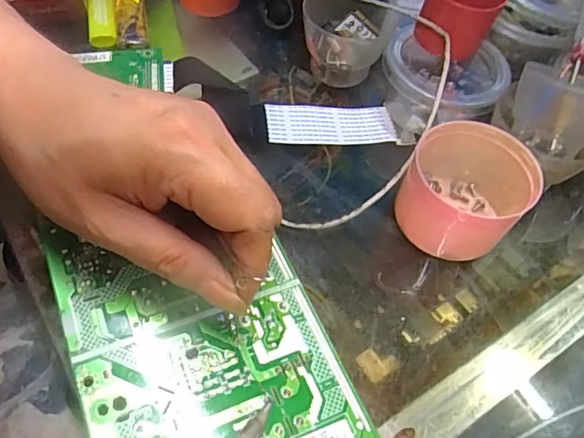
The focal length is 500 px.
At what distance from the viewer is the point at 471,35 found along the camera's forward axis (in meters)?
0.33

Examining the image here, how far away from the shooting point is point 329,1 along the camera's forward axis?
0.34 meters

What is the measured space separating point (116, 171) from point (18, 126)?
52 mm

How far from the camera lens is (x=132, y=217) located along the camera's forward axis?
199 millimetres

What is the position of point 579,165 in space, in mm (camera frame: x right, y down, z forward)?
(159, -30, 288)

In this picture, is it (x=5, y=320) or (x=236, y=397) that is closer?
(x=236, y=397)

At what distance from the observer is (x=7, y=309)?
0.37 metres

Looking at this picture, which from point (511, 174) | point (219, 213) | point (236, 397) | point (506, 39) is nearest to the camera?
point (219, 213)

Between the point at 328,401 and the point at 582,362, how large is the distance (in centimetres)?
25.9

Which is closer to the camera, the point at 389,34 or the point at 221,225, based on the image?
the point at 221,225

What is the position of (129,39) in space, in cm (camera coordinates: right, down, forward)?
(-11.9, -13.1, 35.7)

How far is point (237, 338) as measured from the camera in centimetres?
22.9

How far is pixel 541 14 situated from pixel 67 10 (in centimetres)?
33.4

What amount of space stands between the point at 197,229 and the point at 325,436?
10.4 centimetres

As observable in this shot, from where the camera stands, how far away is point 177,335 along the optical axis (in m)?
0.23

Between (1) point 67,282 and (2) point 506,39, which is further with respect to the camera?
(2) point 506,39

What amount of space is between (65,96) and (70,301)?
0.307 ft

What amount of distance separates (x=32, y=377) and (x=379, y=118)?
0.31 meters

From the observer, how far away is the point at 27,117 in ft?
0.65

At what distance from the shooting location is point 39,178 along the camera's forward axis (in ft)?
0.65

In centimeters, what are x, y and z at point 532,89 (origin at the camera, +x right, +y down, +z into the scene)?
(13.8, -7.5, 29.6)

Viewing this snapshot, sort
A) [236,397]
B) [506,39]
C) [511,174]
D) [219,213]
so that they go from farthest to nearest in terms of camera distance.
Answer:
[506,39] → [511,174] → [236,397] → [219,213]

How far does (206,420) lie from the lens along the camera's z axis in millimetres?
208
